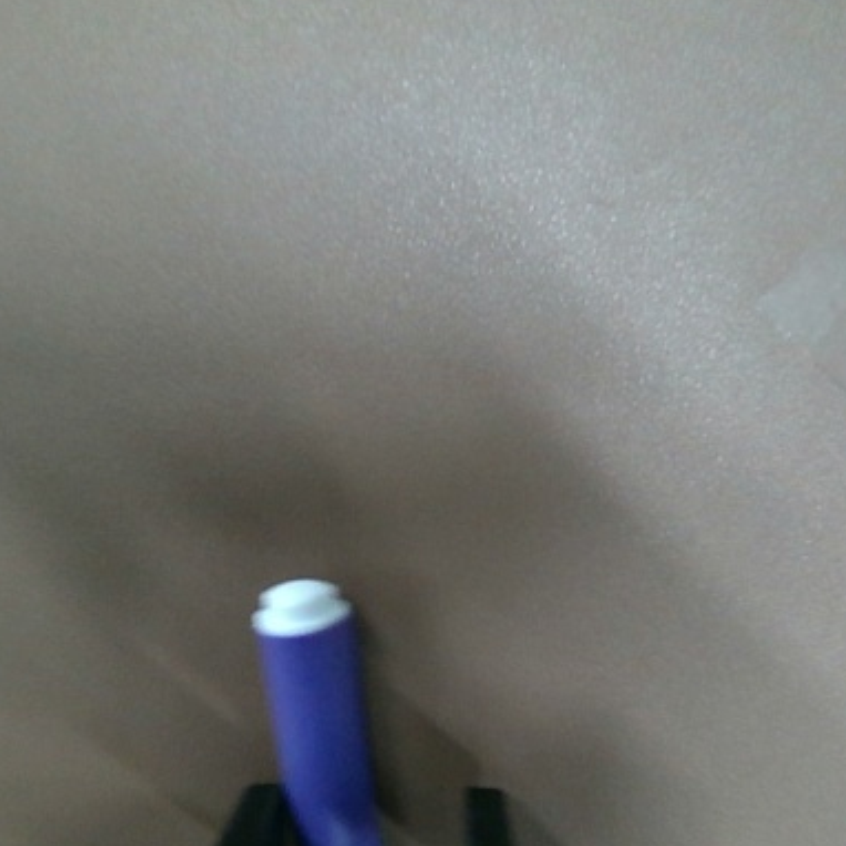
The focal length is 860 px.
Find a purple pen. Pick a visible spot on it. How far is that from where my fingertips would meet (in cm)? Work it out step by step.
Where the fingertips would meet: pixel (371, 839), depth ≈ 16.4 cm
Purple pen: pixel (302, 625), depth ≈ 13.2 cm
Forward = object depth − fingertip depth = 13.2 − 16.4 = -3.2 cm
Right of the fingertips ≈ -0.9 cm
Down from the fingertips ≈ -4.5 cm
Straight-line distance = √(forward² + right² + down²) = √((-3.2)² + (-0.9)² + (-4.5)²) = 5.6 cm
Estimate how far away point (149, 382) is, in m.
0.140
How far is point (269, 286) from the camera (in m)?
0.136
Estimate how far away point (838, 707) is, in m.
0.148
